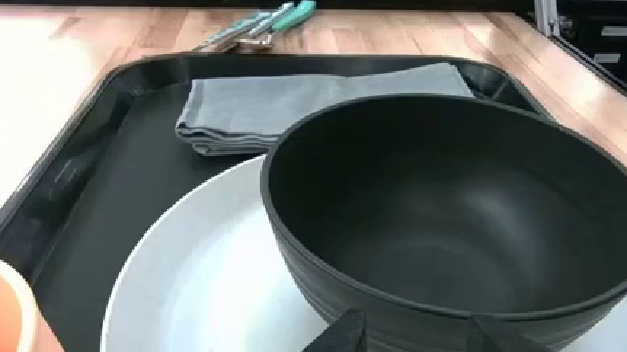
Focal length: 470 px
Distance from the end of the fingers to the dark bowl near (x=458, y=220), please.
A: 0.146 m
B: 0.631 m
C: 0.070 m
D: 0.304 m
A
